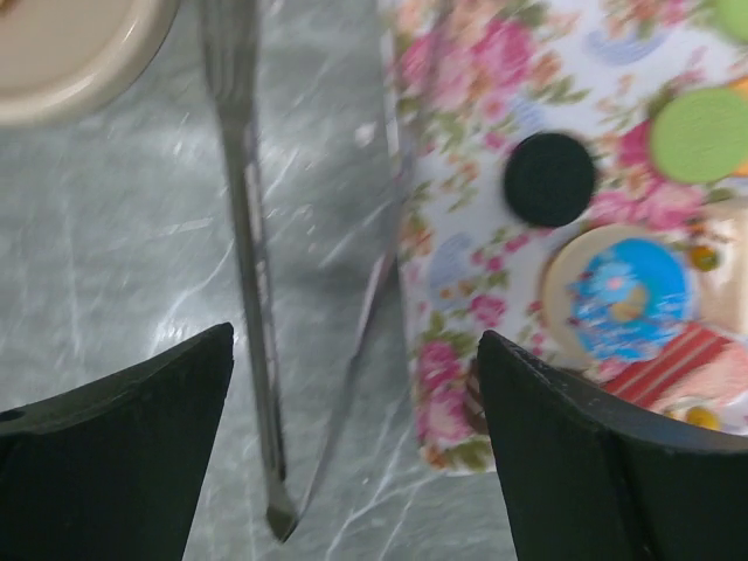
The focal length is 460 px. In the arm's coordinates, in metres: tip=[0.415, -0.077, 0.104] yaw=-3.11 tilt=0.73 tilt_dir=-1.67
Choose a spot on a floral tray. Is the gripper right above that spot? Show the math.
Floral tray: at (528, 67)
Going straight down, the gripper lands at: (342, 290)
Offset right in the picture: about 0.088 m
Offset up in the picture: about 0.110 m
Picture right, in the arm's axes = (cos(yaw), sin(yaw)) = (cos(-3.11), sin(-3.11)) = (-1.000, -0.032)
Picture up, in the arm's axes = (-sin(yaw), cos(yaw)) = (0.032, -1.000)
Move = offset right * picture right + offset up * picture up = 0.088 * (-1.000, -0.032) + 0.110 * (0.032, -1.000) = (-0.084, -0.113) m
New position = tip + move = (0.415, -0.077) + (-0.084, -0.113) = (0.331, -0.190) m
Length of the move = sqrt((-0.084)^2 + (-0.113)^2) = 0.141 m
Lined up (within 0.02 m)? 0.141 >= 0.02, so no
